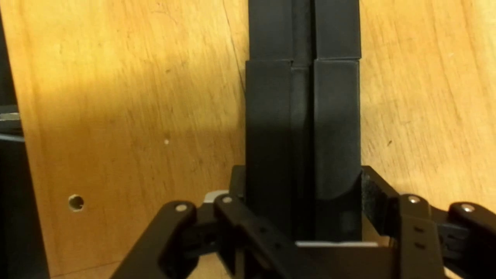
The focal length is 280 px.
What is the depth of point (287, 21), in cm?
16.6
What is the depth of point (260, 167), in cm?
15.2
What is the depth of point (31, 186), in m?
0.258
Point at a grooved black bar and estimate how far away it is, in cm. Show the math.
Position in the image: (269, 152)
Edge pixels: (246, 148), (291, 148)
Apparent span = 291 - 246 = 45 px
True span ~ 2.4 cm
Distance = focal length * true span / apparent span = 280 * 2.4 / 45 = 14.9 cm
